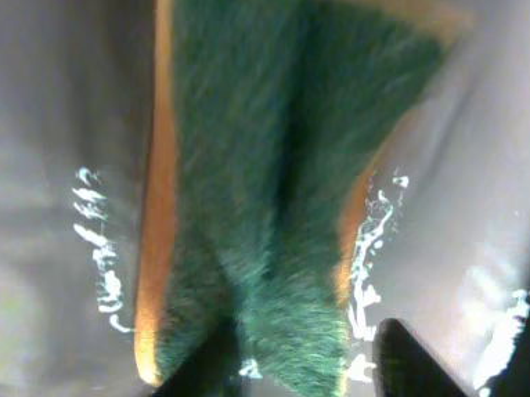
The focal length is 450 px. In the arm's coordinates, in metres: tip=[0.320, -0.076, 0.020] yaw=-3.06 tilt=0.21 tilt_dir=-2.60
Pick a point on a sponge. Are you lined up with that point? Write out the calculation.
Sponge: at (305, 42)
Going straight down, the gripper lands at: (294, 294)
Error right in the image ≈ 0.004 m
Error up in the image ≈ 0.059 m
Image right, in the arm's axes = (cos(yaw), sin(yaw)) = (cos(-3.06), sin(-3.06)) = (-0.997, -0.082)
Image up, in the arm's axes = (-sin(yaw), cos(yaw)) = (0.082, -0.997)
Move = error right · image right + error up · image up = 0.004 · (-0.997, -0.082) + 0.059 · (0.082, -0.997) = (0.001, -0.059) m
Goal = tip + move = (0.320, -0.076) + (0.001, -0.059) = (0.321, -0.135) m
Length of the move = √(0.001² + (-0.059)²) = 0.059 m
Lined up (within 0.02 m)? 0.059 ≥ 0.02, so no
